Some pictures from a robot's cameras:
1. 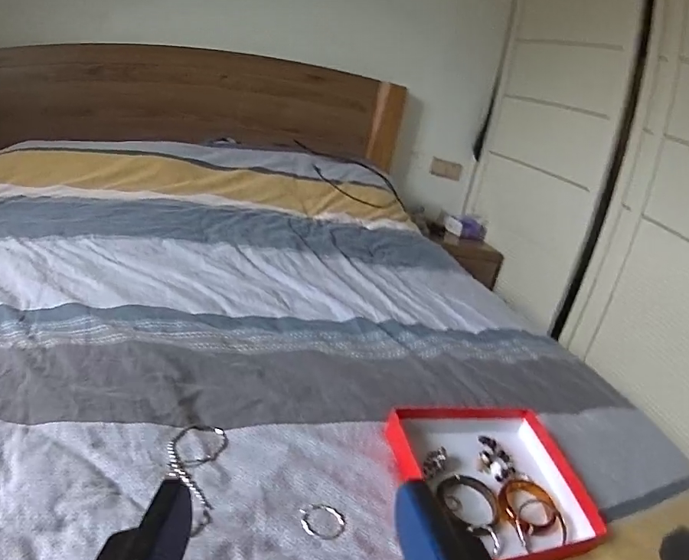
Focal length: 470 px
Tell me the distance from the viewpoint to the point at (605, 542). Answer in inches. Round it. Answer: 16 inches
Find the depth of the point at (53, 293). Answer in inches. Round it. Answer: 25 inches
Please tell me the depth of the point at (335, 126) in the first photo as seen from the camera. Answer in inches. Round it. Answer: 75 inches
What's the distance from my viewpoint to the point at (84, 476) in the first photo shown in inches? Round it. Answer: 14 inches
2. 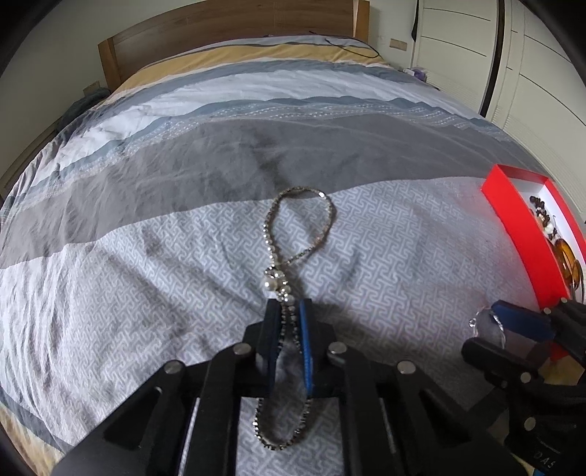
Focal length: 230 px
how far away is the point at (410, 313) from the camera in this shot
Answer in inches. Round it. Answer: 4 inches
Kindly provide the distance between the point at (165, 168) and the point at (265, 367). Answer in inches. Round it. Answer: 8 inches
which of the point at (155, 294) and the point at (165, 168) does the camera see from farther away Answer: the point at (165, 168)
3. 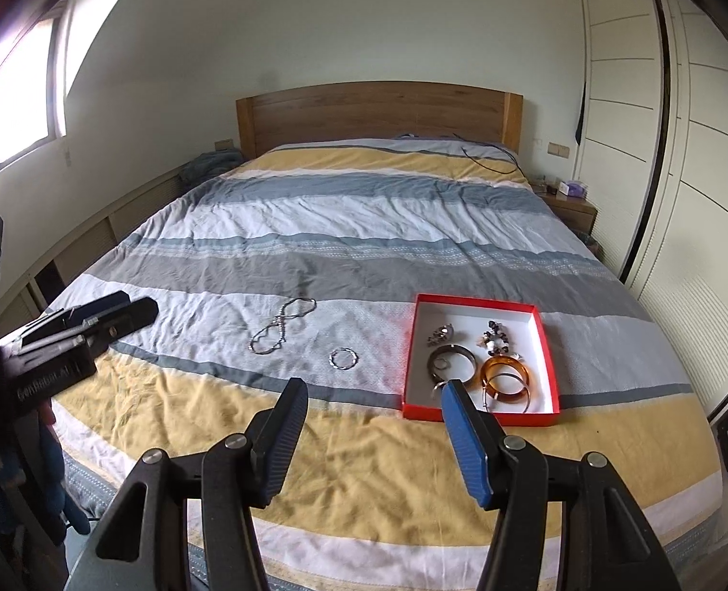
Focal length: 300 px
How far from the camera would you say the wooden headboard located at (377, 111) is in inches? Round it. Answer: 62 inches
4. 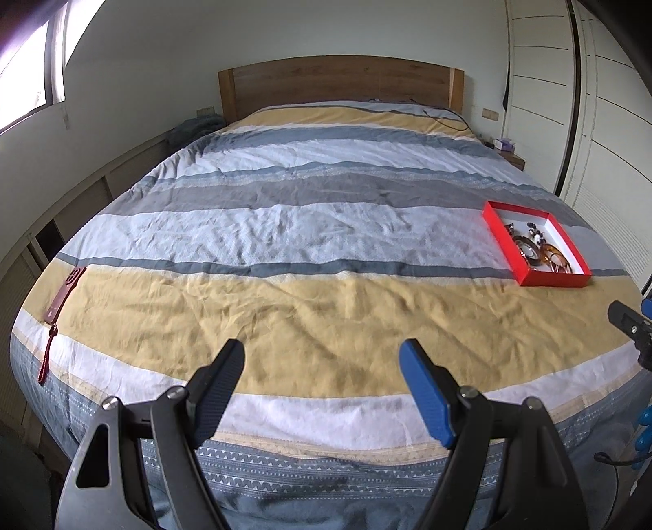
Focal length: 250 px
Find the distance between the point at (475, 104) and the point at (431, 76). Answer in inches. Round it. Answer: 19 inches
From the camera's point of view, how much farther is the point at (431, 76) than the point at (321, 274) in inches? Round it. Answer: 37 inches
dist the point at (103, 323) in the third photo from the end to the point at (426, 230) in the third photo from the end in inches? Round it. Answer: 9 inches
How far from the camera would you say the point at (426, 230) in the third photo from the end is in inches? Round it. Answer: 6 inches
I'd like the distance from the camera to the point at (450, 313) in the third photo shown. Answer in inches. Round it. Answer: 19 inches
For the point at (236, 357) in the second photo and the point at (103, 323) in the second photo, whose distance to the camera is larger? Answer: the point at (103, 323) in the second photo
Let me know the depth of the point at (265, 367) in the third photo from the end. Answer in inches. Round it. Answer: 3 inches
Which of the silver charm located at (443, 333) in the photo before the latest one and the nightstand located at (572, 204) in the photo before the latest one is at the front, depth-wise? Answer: the silver charm
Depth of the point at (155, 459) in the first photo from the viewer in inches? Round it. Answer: 16 inches
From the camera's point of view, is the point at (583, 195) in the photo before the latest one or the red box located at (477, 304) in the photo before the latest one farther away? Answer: the point at (583, 195) in the photo before the latest one
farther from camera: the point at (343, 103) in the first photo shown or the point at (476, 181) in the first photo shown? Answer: the point at (476, 181) in the first photo shown
